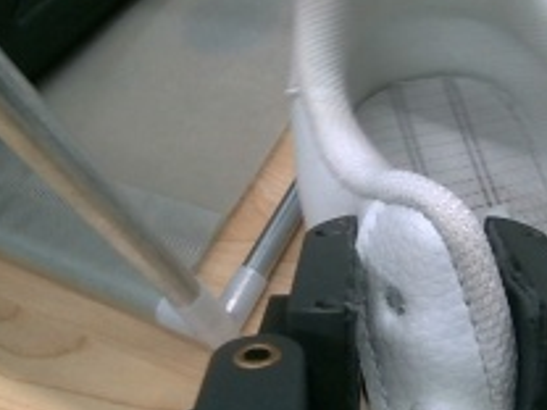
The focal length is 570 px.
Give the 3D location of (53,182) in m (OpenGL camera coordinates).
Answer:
(-0.042, 0.004, -0.121)

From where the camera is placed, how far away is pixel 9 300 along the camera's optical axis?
236 mm

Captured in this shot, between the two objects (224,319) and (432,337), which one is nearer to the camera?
(432,337)

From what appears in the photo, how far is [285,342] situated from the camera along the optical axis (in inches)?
2.86

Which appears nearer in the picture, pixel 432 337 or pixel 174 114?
pixel 432 337

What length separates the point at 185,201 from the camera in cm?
23.1

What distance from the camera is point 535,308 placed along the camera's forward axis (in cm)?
7.2

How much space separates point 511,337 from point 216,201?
0.160m

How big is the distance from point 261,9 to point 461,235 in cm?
23.1

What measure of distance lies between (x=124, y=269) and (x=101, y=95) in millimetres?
100

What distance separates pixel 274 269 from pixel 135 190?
7.1 cm

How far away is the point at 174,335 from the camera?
205 millimetres

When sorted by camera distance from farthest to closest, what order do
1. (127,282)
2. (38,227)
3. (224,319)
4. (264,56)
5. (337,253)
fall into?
(264,56)
(38,227)
(127,282)
(224,319)
(337,253)

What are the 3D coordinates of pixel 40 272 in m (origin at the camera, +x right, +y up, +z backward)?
(-0.088, -0.026, -0.239)

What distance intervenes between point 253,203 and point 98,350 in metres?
0.075

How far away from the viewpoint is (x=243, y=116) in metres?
0.249

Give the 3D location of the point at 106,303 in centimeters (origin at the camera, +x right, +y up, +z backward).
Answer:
(-6.0, -3.7, -22.2)

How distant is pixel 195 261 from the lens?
21.3cm

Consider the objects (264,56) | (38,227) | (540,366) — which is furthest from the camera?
(264,56)

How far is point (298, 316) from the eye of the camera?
7.5cm

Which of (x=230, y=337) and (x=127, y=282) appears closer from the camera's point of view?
(x=230, y=337)

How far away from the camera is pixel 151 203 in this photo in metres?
0.236

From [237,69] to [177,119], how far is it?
0.036 metres
